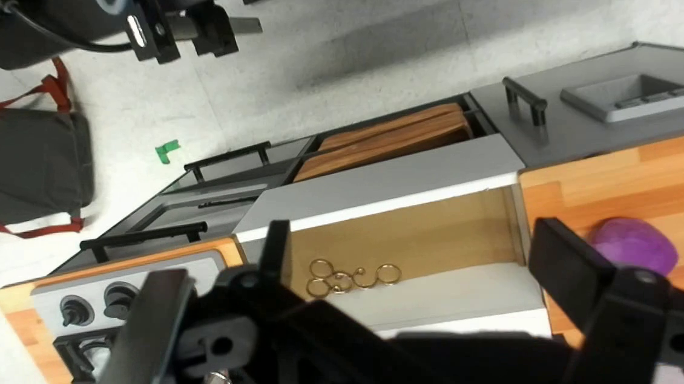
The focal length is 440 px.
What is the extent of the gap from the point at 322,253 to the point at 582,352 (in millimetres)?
565

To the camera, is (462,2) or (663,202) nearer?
(663,202)

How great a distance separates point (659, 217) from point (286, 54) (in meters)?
0.81

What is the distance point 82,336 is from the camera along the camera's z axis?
1.963 ft

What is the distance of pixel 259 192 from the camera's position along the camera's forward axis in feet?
2.48

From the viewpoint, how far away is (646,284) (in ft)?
0.38

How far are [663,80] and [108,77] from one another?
1.14 metres

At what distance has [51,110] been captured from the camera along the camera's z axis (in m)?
1.12

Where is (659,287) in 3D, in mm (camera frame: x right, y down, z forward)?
(80, 24, 114)

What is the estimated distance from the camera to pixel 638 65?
2.292 feet

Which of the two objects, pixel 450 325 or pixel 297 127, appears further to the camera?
pixel 297 127

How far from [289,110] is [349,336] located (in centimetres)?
102.2

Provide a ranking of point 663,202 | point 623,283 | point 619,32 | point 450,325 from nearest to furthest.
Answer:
point 623,283, point 663,202, point 450,325, point 619,32

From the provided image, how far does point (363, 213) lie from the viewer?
1.724 ft

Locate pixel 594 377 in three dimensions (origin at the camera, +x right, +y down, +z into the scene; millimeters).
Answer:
(42, 31, 75)

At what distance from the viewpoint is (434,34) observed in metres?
0.95

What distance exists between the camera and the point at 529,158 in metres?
0.49
